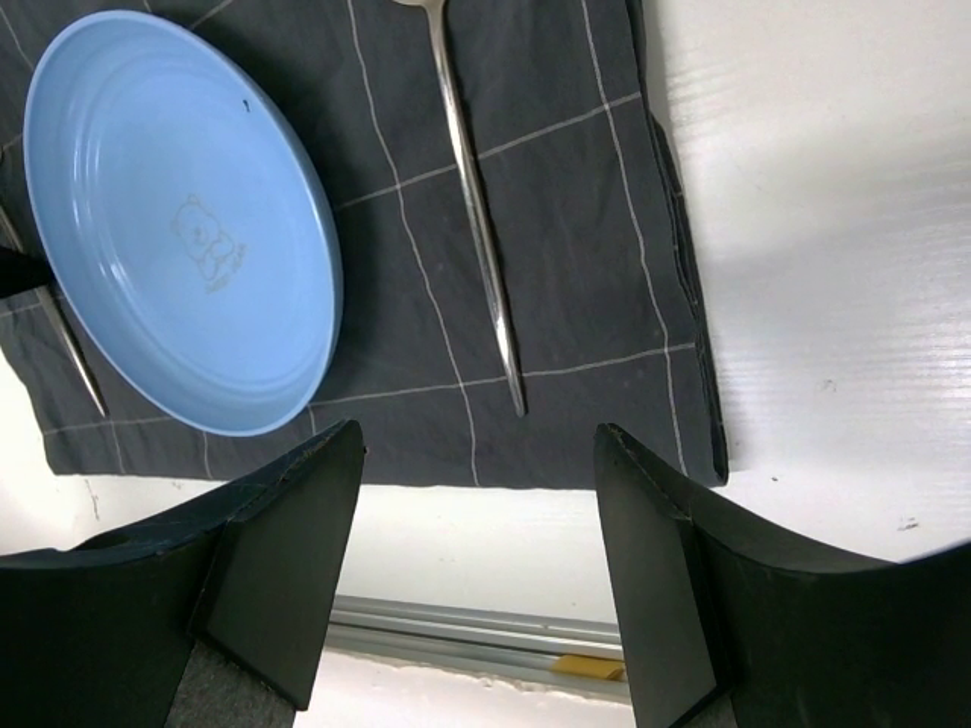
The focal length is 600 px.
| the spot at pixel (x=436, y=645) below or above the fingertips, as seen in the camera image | below |
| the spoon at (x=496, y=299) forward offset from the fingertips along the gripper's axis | 3.7 in |
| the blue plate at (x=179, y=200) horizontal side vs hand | left |
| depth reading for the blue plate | 11.8 in |
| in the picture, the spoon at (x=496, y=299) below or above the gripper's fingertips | above |
